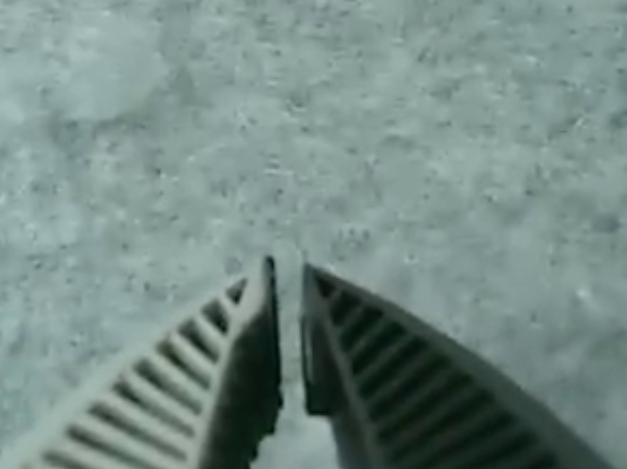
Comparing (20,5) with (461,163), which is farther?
(20,5)

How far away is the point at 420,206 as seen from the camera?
0.644 ft

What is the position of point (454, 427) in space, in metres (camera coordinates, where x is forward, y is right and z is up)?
(0.099, 0.014, -0.019)

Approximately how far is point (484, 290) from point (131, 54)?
0.327 ft

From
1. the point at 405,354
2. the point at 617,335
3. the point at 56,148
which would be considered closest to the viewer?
the point at 405,354

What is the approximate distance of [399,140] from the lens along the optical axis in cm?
20.4

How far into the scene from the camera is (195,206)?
205 millimetres

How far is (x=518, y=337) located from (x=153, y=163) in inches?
3.40

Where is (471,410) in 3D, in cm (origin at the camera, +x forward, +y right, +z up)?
(10.0, 1.6, -1.8)

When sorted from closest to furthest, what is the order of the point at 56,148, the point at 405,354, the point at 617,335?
1. the point at 405,354
2. the point at 617,335
3. the point at 56,148

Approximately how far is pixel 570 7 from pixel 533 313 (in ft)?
0.243

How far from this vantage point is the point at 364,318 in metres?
0.121

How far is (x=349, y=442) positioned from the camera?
10.6 centimetres

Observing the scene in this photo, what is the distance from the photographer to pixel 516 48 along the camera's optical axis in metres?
0.209

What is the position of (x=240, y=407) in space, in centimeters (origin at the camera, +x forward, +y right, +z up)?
(11.1, -0.8, -1.9)

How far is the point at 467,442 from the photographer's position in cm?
9.6

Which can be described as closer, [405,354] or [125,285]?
[405,354]

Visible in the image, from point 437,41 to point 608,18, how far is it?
0.039 metres

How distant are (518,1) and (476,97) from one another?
1.11 inches

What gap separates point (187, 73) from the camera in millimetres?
220

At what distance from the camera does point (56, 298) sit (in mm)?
201

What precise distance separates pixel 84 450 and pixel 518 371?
0.330 feet

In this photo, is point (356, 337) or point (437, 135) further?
point (437, 135)
